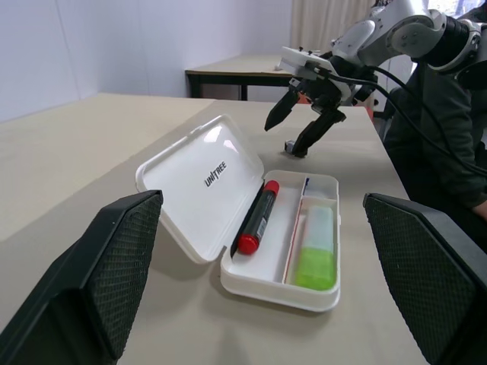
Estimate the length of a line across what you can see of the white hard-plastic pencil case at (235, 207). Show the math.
True size ≈ 16.4 cm
Edges: (151, 158), (339, 268)
Apparent size = √((339 - 151)² + (268 - 158)²) = 218 px
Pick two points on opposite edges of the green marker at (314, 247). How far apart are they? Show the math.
True size ≈ 2.6 cm
Edges: (301, 247), (333, 249)
Apparent size = √((333 - 301)² + (249 - 247)²) = 32 px
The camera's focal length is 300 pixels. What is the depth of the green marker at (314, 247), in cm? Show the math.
Depth = focal length · true size / apparent size = 300 · 2.6 / 32 = 24.4 cm
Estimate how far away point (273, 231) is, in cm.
29.2
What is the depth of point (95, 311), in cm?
5.9
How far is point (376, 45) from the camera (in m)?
0.345
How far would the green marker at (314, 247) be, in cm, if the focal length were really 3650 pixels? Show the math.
Depth = focal length · true size / apparent size = 3650 · 2.6 / 32 = 296.6 cm
